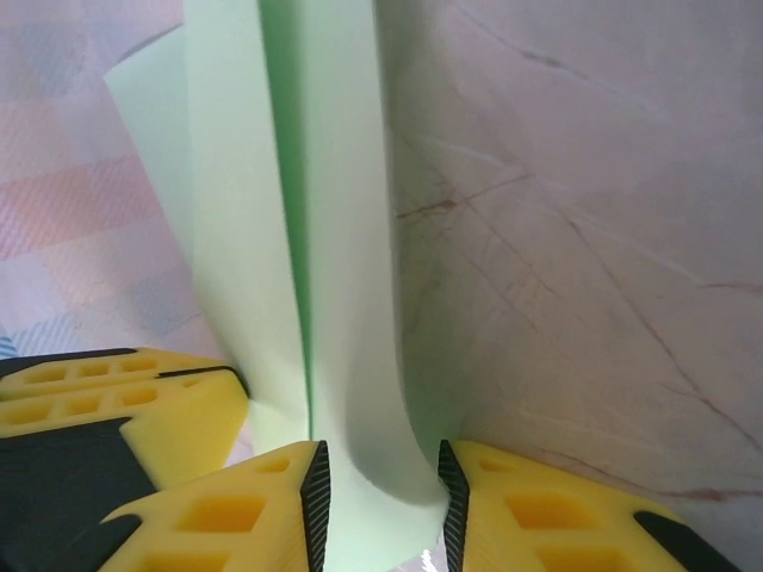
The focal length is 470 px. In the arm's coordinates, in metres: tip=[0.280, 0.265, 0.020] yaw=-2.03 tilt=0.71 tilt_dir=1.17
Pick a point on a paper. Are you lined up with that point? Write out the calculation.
Paper: at (346, 297)
Spot straight below the gripper: (410, 438)
Gap right in the image ~ -0.016 m
Gap up in the image ~ 0.029 m
Image right, in the arm's axes = (cos(yaw), sin(yaw)) = (cos(-2.03), sin(-2.03)) = (-0.443, -0.896)
Image up, in the arm's axes = (-sin(yaw), cos(yaw)) = (0.896, -0.443)
Move = gap right * image right + gap up * image up = -0.016 * (-0.443, -0.896) + 0.029 * (0.896, -0.443) = (0.033, 0.001) m
Target = tip + move = (0.280, 0.265) + (0.033, 0.001) = (0.313, 0.266) m
Length of the move = sqrt(0.033**2 + 0.001**2) = 0.033 m
Lined up (within 0.02 m)? 0.033 >= 0.02, so no
